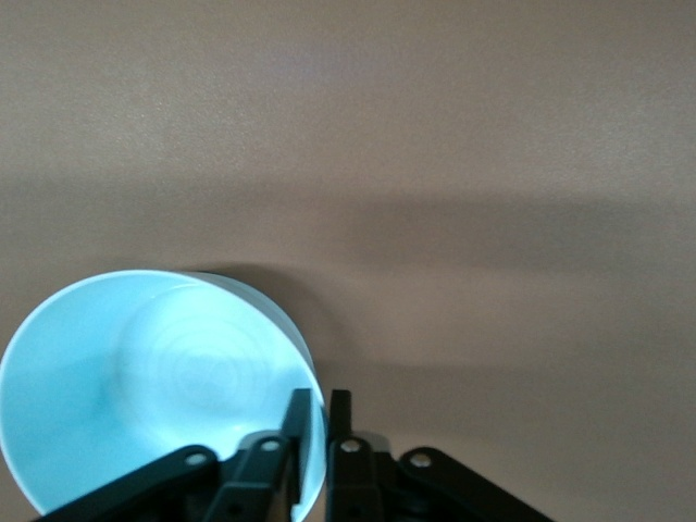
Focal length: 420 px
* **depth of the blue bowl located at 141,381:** 19 cm
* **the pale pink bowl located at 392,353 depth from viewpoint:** pale pink bowl not found
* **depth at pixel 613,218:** 17 cm
